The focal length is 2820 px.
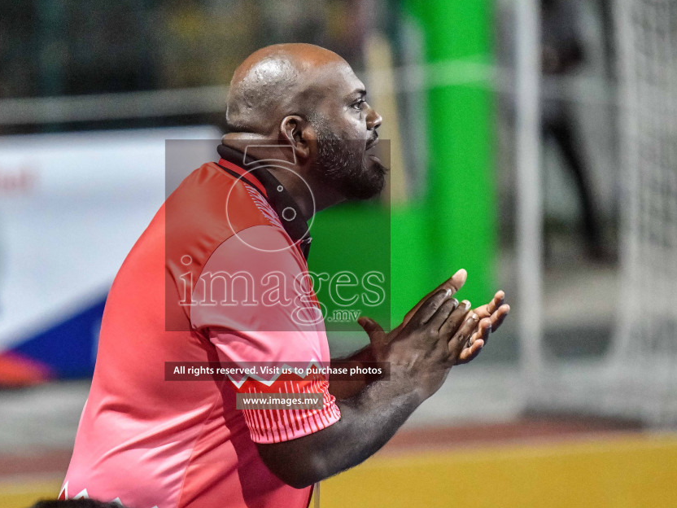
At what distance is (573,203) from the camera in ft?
109

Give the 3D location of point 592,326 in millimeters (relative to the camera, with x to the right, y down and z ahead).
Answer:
(2280, 646, 25333)

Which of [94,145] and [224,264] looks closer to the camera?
[224,264]

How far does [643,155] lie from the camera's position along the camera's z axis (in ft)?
63.7

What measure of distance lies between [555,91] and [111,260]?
926 centimetres

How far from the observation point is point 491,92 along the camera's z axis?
82.7 feet

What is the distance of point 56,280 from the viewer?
63.4 feet

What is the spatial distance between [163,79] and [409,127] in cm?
371

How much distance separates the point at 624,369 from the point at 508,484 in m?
5.16

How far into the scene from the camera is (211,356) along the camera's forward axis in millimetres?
4999

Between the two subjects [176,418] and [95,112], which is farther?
[95,112]

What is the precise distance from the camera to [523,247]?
1919cm

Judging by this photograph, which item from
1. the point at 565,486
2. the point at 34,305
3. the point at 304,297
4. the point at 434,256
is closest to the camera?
the point at 304,297

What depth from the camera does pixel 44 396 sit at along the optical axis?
21.0 metres

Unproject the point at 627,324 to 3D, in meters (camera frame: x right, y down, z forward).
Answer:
(2.03, 0.49, 19.84)

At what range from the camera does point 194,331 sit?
16.3 feet

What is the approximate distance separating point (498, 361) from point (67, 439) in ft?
19.6

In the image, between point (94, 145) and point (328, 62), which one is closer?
point (328, 62)

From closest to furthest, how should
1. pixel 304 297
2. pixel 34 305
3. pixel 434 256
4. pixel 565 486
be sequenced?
pixel 304 297 → pixel 565 486 → pixel 34 305 → pixel 434 256

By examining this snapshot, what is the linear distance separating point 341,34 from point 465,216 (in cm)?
457

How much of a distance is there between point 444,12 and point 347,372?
62.3 ft

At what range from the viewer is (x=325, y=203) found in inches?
207

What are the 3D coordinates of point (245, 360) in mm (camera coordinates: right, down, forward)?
(-160, 182, 4825)
